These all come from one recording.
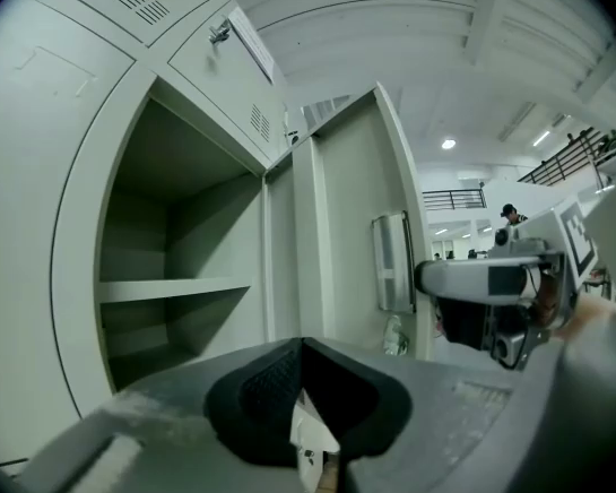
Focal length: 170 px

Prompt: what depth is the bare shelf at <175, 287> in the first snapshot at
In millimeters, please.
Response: 176 millimeters.

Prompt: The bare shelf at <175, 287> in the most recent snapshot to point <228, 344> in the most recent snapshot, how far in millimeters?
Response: 226 millimeters.

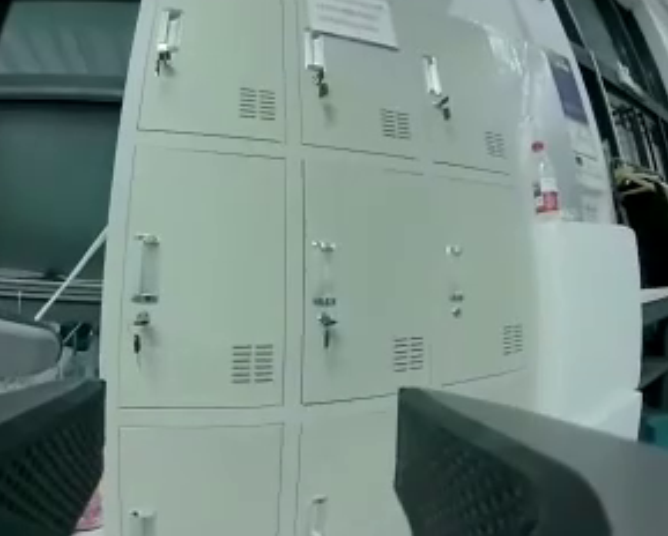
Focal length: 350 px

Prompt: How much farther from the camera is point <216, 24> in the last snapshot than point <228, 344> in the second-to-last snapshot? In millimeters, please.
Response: 215 millimeters.

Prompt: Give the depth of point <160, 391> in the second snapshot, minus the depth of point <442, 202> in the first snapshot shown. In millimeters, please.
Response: -4576 millimeters.

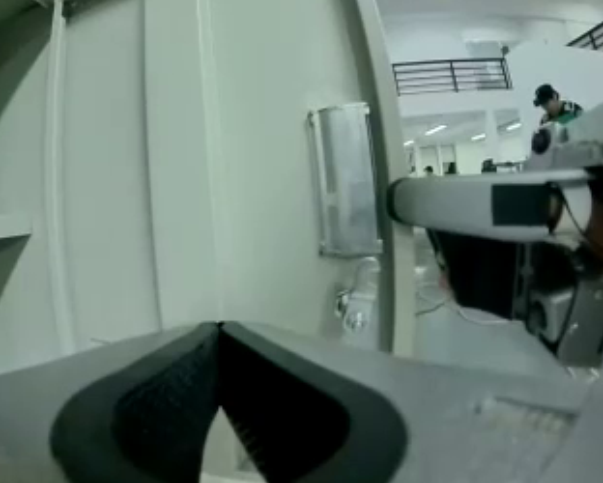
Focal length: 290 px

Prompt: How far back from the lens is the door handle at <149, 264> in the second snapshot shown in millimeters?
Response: 479 millimeters.

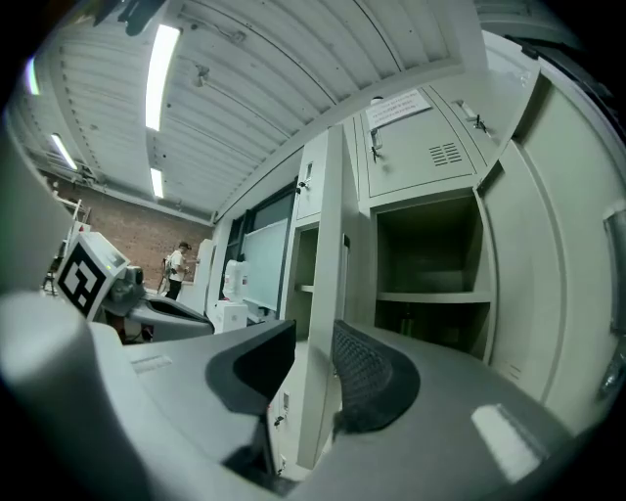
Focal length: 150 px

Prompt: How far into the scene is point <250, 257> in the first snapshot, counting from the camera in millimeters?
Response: 332 millimeters.

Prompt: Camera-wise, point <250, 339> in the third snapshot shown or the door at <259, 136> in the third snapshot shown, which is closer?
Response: Point <250, 339> in the third snapshot shown.

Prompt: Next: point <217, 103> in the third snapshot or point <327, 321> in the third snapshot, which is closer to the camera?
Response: Point <217, 103> in the third snapshot.

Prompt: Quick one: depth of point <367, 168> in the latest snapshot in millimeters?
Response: 386 millimeters.

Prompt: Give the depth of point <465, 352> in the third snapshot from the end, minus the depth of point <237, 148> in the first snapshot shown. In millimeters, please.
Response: 482 millimeters.

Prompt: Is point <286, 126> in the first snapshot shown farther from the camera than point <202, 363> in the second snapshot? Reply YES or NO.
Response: NO.

